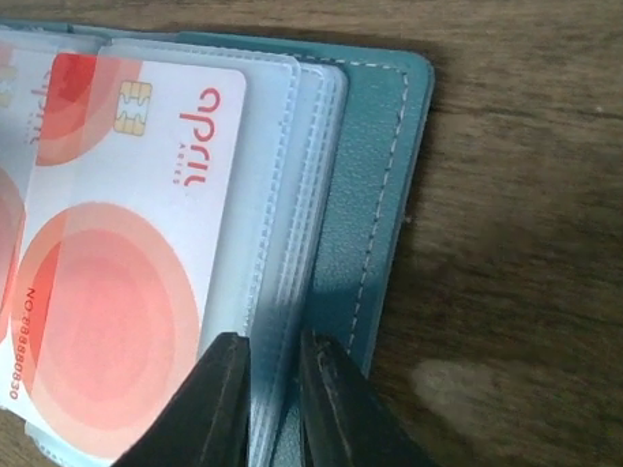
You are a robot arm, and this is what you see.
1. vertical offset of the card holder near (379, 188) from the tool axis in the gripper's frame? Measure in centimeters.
up by 3.0 cm
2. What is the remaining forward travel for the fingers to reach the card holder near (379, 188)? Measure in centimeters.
around 1.2 cm
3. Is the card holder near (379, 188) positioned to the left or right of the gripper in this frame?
right
